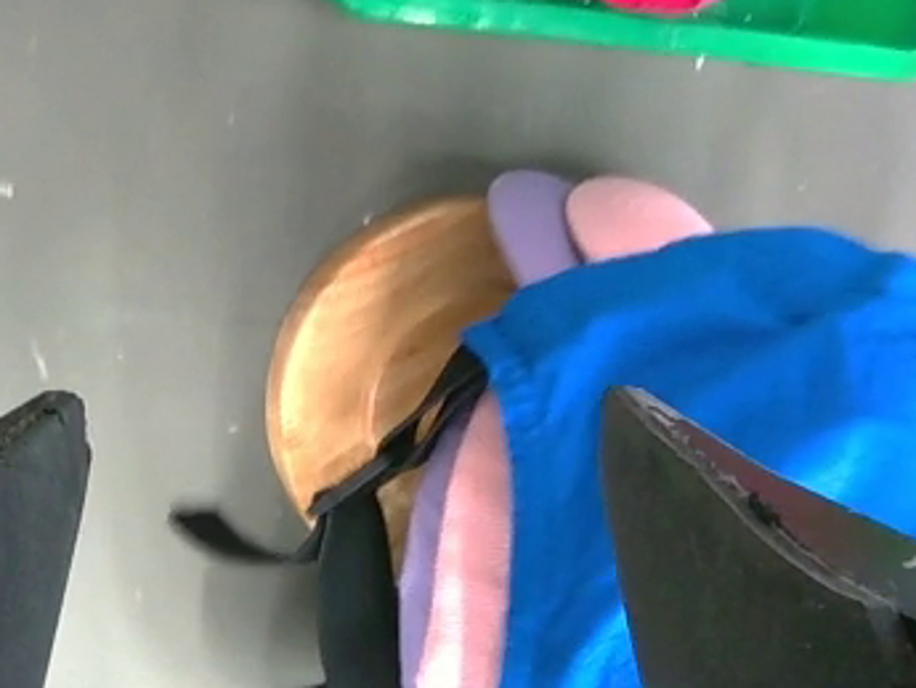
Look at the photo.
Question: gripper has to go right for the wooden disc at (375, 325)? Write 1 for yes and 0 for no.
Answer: 1

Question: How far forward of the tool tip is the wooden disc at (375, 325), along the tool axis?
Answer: About 15.0cm

